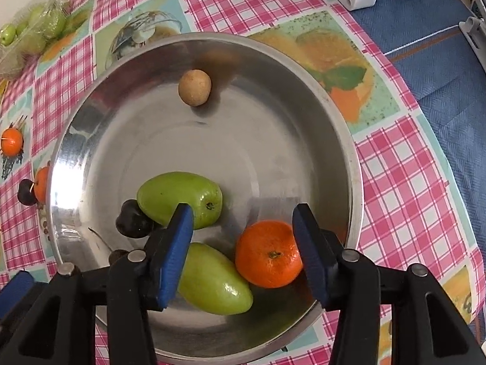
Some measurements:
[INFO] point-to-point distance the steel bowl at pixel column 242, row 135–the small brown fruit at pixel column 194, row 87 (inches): 2
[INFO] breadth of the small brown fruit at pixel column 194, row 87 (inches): 1
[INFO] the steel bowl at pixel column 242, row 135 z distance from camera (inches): 7
